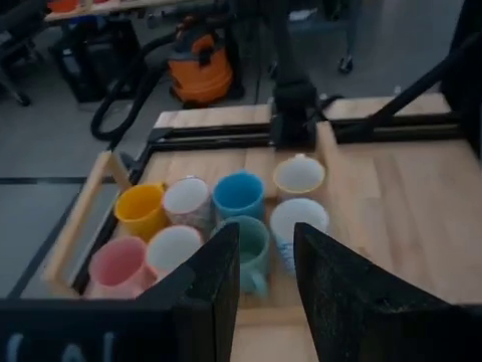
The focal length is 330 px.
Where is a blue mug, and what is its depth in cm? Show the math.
Location: (238, 190)
Opposite edges: (213, 195), (263, 195)
Apparent size = 263 - 213 = 50 px
Real size ≈ 8.5 cm
Distance from the camera = focal length × real size / apparent size = 330 × 8.5 / 50 = 56.1 cm
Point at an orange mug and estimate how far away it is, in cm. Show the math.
Location: (138, 211)
Opposite edges: (116, 217), (164, 211)
Apparent size = √((164 - 116)² + (217 - 211)²) = 48 px
Real size ≈ 8.7 cm
Distance from the camera = focal length × real size / apparent size = 330 × 8.7 / 48 = 59.8 cm
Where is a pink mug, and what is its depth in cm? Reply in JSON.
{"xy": [121, 273], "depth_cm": 51.4}
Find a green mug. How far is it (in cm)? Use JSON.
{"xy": [254, 231], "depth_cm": 49.3}
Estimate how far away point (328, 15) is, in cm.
274.2
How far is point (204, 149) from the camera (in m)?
0.820
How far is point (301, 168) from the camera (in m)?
0.553
